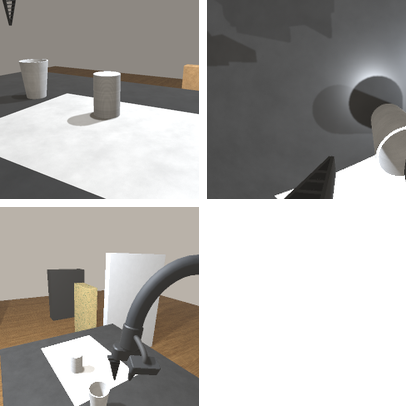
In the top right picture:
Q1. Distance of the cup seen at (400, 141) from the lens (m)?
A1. approximately 0.272 m

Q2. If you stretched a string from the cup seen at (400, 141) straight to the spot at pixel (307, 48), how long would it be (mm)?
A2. approximately 186 mm

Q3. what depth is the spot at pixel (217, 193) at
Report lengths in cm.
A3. approximately 40.4 cm

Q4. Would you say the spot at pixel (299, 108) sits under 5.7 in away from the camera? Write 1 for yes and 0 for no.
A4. 0

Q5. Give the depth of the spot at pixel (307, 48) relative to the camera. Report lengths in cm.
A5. approximately 27.7 cm

